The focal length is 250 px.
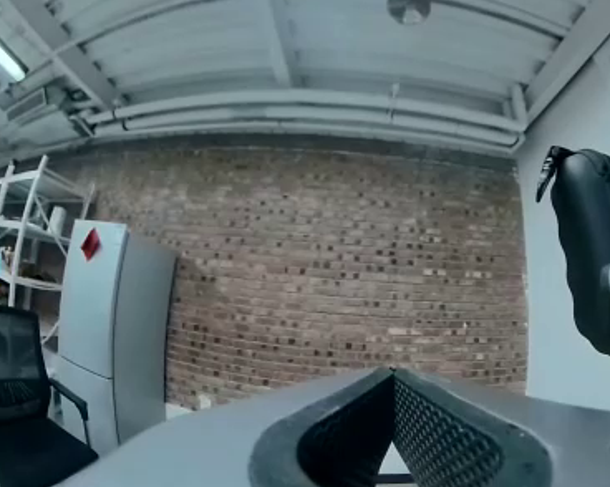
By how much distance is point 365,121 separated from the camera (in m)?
1.665

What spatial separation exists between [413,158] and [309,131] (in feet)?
2.802

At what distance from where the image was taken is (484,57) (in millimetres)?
1145

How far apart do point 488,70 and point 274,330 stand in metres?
2.356

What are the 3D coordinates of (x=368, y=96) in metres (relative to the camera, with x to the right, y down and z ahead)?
(0.359, -0.954, 1.447)

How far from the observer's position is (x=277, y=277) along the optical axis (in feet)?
5.714

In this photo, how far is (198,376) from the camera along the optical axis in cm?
170.0

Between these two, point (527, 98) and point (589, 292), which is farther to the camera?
point (527, 98)

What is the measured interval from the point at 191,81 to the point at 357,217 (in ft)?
6.174

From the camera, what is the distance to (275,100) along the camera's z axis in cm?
161.5

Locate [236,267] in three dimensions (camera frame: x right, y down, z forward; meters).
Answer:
(-0.484, 0.165, 1.818)

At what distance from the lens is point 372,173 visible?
1.786m

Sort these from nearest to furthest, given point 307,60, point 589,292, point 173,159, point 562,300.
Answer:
1. point 589,292
2. point 562,300
3. point 307,60
4. point 173,159

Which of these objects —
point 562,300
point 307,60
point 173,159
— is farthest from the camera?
point 173,159

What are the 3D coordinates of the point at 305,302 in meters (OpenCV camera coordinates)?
(-0.003, 0.388, 1.666)

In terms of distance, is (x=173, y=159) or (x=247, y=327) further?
(x=173, y=159)

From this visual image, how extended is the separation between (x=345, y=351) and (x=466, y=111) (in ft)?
5.877

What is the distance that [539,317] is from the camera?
116.3cm

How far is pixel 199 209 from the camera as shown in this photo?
1988 millimetres

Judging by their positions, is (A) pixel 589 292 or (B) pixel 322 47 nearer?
(A) pixel 589 292

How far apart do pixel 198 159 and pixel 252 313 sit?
134.2 centimetres

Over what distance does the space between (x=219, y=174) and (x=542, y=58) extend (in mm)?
2534

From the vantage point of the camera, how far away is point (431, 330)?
1.446 m
